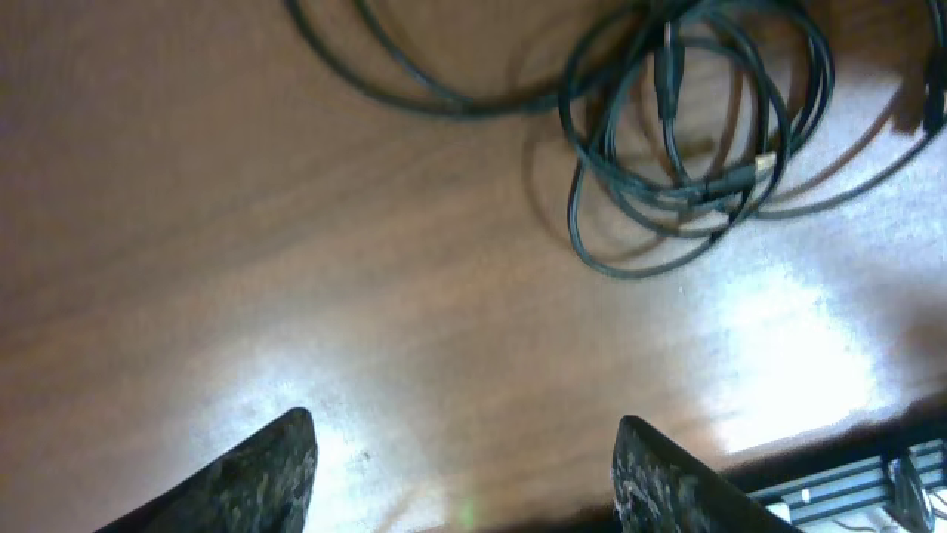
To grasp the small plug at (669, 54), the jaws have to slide right.
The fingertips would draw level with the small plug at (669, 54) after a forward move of 22.3 cm.
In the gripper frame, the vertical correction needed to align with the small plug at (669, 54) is 6.2 cm up.
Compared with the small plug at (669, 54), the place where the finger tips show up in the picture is lower.
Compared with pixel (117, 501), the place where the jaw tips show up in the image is higher.
